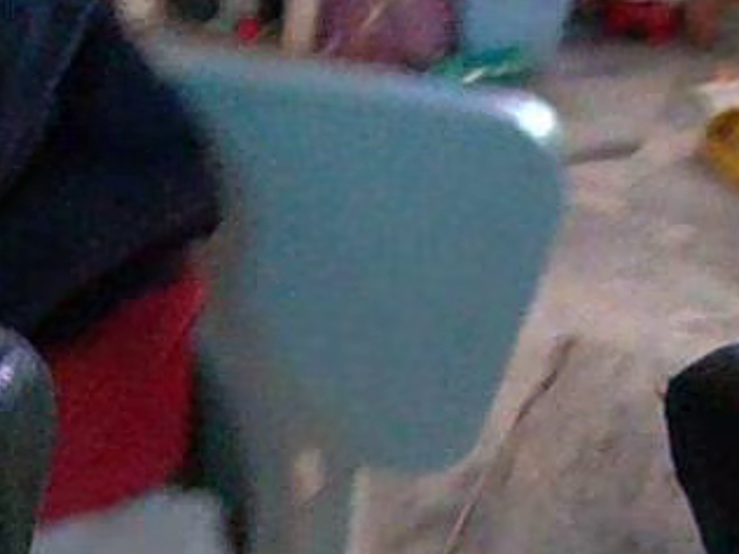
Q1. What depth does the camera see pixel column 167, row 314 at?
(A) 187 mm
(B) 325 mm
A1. B

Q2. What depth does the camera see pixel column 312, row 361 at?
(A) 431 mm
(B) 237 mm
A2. A

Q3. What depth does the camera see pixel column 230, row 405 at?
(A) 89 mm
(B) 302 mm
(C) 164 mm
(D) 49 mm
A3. B

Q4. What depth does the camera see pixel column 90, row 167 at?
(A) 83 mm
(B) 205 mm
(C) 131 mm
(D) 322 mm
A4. D

